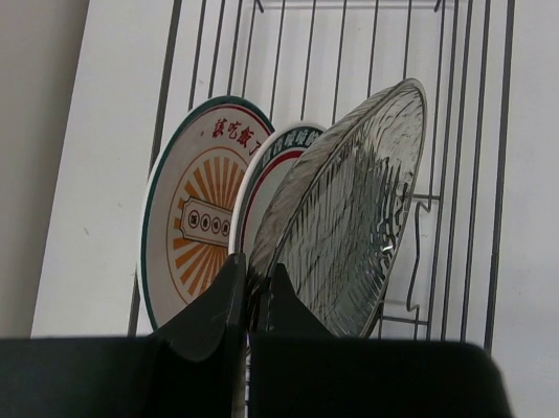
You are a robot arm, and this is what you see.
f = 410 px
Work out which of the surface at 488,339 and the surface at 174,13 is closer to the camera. surface at 488,339
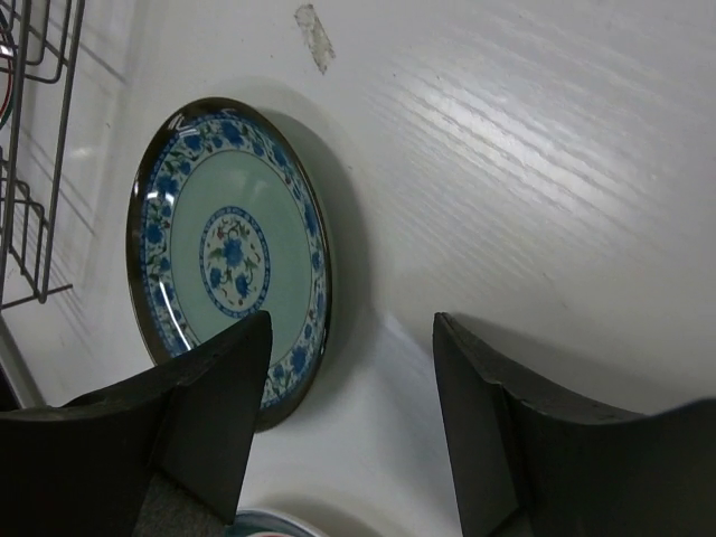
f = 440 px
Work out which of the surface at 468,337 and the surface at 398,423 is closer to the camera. surface at 468,337
